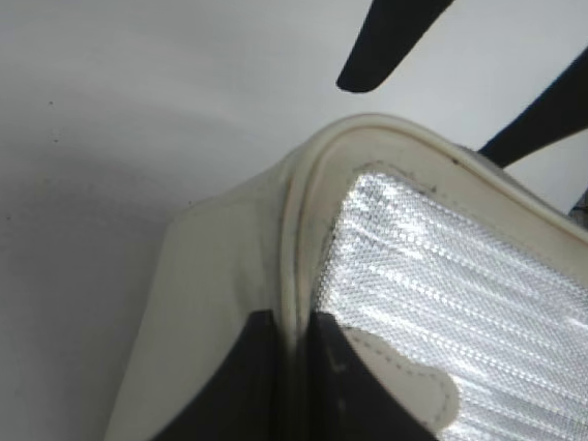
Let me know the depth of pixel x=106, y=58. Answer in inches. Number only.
10.3

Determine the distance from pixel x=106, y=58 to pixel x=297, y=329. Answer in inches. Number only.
8.3

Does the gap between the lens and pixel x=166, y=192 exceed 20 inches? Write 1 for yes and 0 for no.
0

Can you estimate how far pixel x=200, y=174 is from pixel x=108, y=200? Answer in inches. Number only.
1.9

